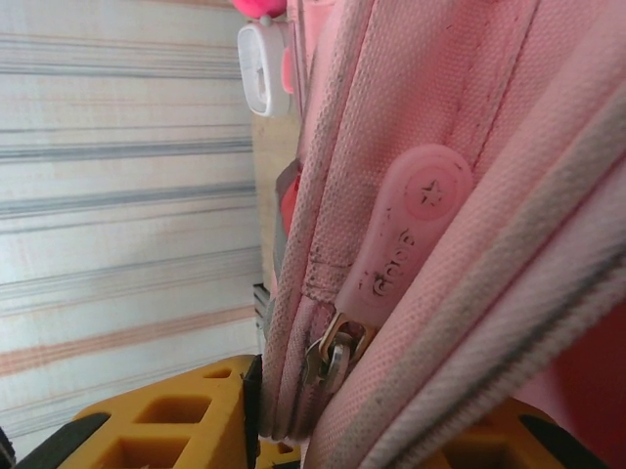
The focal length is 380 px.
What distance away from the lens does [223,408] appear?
6.6 cm

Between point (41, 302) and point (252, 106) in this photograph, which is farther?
point (41, 302)

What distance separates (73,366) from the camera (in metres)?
0.60

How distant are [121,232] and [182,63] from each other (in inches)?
10.96

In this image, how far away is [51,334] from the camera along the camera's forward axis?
58.3 cm

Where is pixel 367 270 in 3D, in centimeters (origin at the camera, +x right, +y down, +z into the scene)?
(0.9, 0.6, 6.7)

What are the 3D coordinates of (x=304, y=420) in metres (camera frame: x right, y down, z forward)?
(-0.002, 0.039, 0.078)

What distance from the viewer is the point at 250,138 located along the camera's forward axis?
65.1 centimetres

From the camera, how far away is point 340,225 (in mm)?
67

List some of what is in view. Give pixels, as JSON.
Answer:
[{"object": "metal slider", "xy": [332, 357]}]

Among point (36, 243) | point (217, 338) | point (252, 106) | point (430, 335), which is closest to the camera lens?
point (430, 335)

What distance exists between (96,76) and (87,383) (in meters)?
0.48

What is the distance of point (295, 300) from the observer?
0.07m

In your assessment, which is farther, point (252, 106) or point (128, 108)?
point (128, 108)

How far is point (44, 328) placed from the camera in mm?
577

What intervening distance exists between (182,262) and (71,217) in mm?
176

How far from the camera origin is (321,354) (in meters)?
0.07
